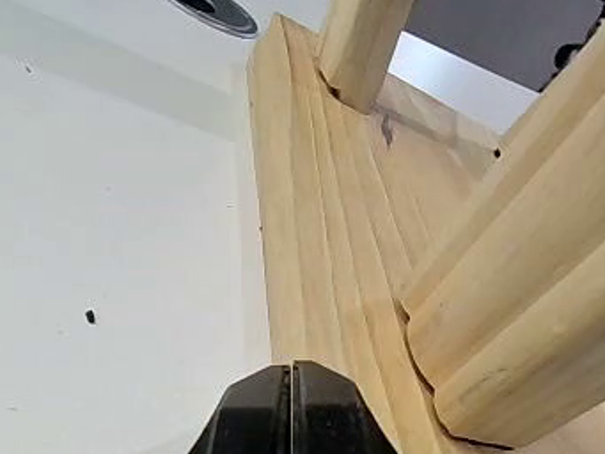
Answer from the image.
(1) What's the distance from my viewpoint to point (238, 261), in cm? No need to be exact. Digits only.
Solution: 15
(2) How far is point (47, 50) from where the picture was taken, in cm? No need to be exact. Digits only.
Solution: 20
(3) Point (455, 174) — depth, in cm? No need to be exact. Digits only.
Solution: 24
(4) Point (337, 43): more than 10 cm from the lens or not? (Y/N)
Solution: Y.
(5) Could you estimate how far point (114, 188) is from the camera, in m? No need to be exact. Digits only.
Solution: 0.16
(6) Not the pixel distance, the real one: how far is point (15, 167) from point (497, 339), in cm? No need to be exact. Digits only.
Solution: 12
